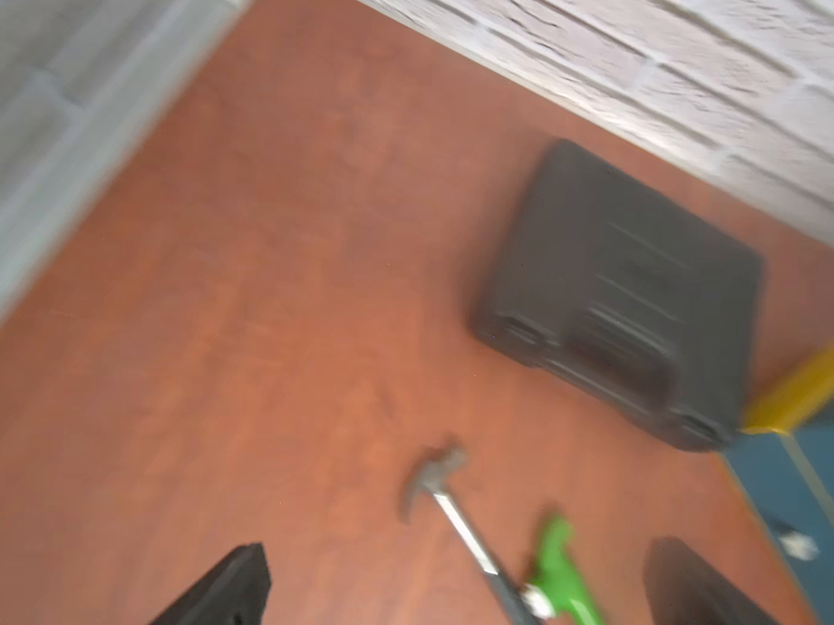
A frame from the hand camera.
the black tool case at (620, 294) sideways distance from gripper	Right: 13.3 centimeters.
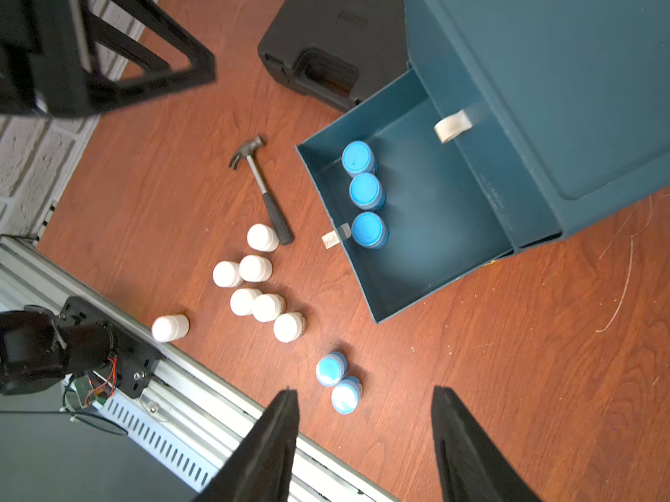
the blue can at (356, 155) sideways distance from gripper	Left: 1.6 centimeters.
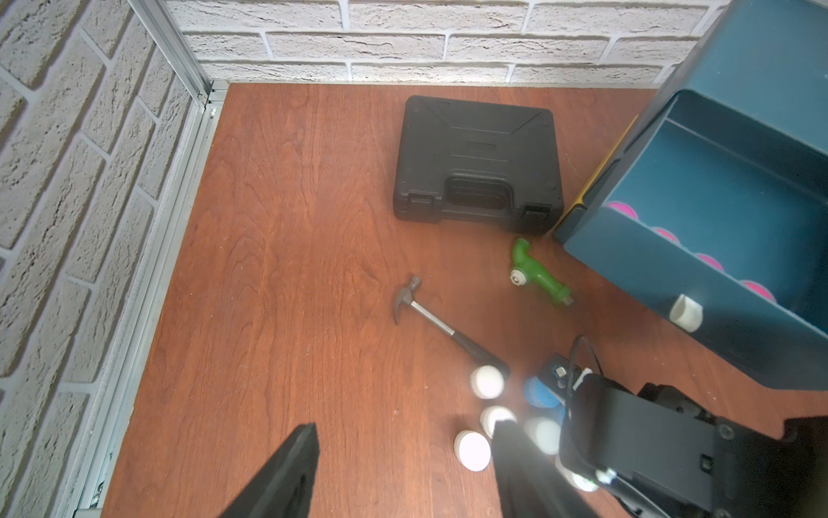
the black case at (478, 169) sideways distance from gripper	Right: 10.1 centimeters.
